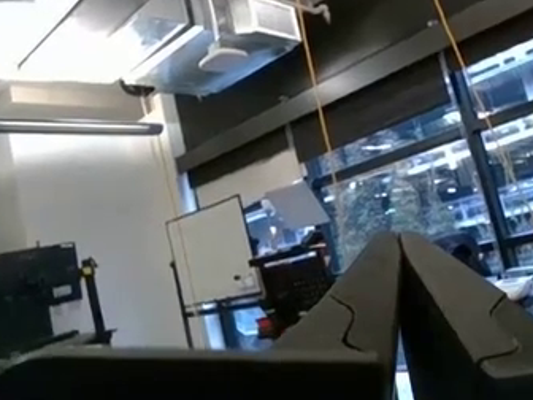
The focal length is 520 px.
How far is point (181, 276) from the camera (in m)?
4.624
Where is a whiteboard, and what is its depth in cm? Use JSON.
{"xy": [210, 238], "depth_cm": 441.4}
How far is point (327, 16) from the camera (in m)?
3.987
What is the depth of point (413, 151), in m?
3.730
